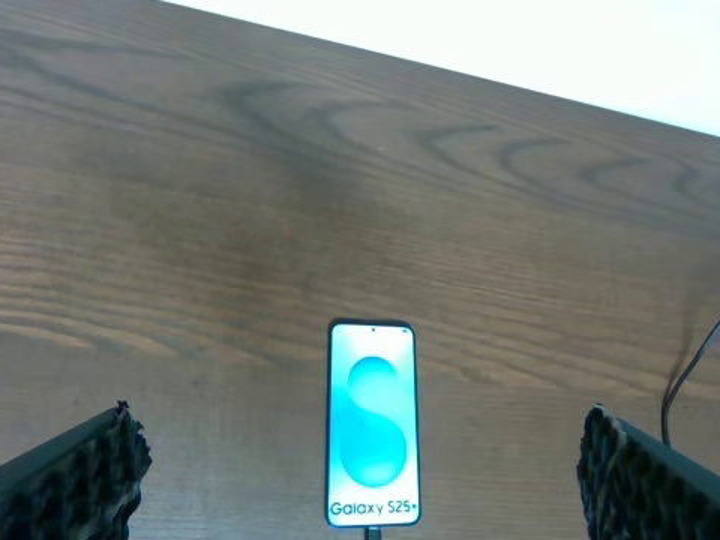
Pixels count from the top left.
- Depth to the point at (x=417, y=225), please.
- 47.8 cm
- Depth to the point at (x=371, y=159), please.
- 49.1 cm
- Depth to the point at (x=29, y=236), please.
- 38.9 cm
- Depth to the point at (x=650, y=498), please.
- 7.9 cm
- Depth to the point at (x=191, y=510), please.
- 35.3 cm
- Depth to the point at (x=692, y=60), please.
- 53.0 cm
